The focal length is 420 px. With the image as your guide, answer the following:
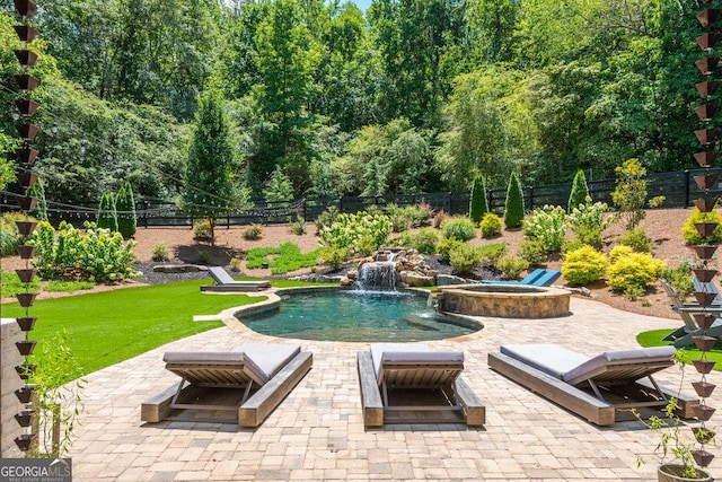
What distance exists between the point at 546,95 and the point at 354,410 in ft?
91.5

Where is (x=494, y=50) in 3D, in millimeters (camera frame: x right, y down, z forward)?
(12390, -17670, 39031)

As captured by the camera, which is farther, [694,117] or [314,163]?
[314,163]

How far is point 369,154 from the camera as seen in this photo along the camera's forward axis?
33625 millimetres

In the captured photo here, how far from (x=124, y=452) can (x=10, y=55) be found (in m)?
26.1

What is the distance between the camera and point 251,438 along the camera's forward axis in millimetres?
3598

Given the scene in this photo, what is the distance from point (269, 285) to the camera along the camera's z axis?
14055 mm

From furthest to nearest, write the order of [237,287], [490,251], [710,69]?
1. [490,251]
2. [237,287]
3. [710,69]

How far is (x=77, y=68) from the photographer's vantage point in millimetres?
30609

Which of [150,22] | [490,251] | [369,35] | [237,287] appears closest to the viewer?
[237,287]

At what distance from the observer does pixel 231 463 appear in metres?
3.17

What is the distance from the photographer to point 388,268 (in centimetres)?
1523

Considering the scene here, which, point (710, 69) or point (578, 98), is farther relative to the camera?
point (578, 98)

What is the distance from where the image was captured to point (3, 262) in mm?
16000

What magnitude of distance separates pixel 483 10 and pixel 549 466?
44.0 m

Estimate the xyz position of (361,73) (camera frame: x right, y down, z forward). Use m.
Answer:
(0.06, -17.00, 42.88)

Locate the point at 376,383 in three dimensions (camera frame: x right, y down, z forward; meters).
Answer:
(0.16, 1.50, 4.44)

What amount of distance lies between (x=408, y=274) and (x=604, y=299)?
6110 millimetres

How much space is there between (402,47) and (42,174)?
30.7m

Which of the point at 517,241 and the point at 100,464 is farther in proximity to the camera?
the point at 517,241

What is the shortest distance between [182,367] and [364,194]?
92.0 feet

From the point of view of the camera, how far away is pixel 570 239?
54.3ft

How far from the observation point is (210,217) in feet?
72.9
